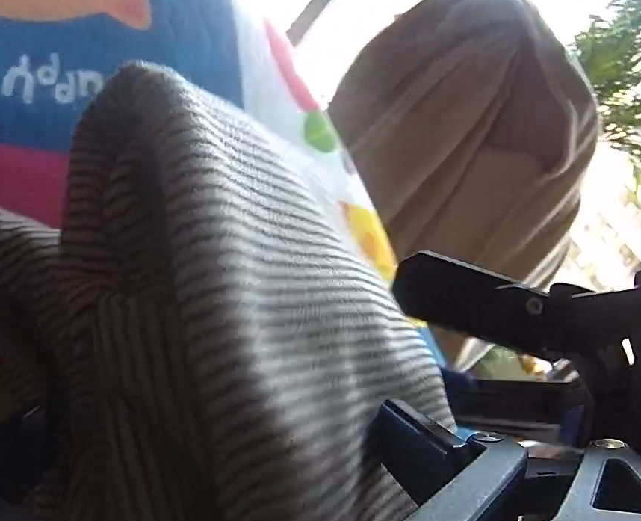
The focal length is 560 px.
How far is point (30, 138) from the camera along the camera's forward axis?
19.5 cm

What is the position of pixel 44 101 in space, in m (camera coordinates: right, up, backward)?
(-0.109, 0.066, -0.202)

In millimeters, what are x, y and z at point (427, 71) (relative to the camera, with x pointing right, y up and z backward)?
(191, 317, -914)

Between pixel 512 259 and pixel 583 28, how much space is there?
119.1 cm

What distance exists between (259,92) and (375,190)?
681mm

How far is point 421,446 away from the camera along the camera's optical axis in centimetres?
12.0

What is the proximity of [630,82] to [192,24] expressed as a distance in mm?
1761

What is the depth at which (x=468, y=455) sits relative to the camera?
0.348ft

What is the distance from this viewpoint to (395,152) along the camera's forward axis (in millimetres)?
958

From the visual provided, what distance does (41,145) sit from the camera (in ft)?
0.652

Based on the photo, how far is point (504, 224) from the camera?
38.73 inches

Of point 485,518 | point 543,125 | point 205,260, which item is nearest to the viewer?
point 485,518

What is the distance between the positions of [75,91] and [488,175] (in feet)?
2.854

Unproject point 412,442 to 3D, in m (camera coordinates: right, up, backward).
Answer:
(0.022, -0.041, -0.123)

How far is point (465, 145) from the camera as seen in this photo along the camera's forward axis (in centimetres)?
95.9

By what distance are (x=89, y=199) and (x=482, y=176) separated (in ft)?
3.088

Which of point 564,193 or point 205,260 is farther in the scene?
point 564,193

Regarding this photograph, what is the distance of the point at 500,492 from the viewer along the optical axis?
0.273 feet

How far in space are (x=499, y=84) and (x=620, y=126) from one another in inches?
40.09

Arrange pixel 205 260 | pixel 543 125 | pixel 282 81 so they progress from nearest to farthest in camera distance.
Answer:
pixel 205 260 → pixel 282 81 → pixel 543 125

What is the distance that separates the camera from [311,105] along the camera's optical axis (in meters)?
0.360

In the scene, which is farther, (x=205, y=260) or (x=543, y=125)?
(x=543, y=125)
